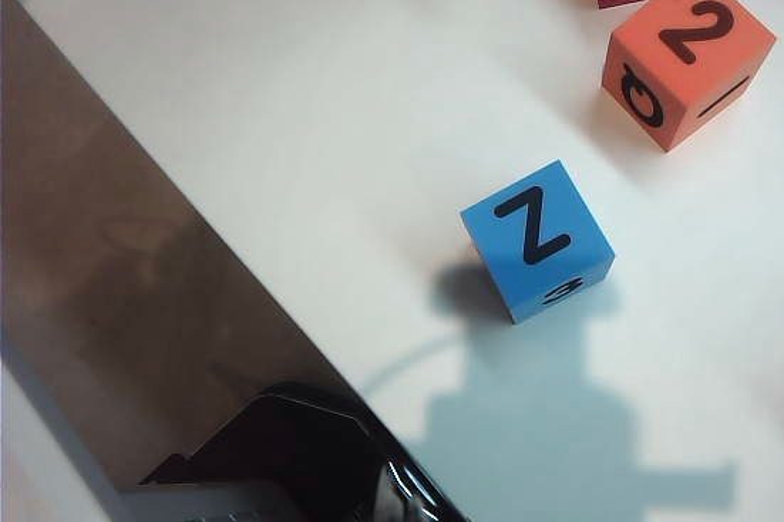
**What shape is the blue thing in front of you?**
It's a cube.

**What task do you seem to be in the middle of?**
I seem to be getting ready to pick up or sort some marked blocks on a white surface.

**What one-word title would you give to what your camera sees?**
Blocks

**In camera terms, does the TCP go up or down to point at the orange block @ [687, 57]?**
Up.

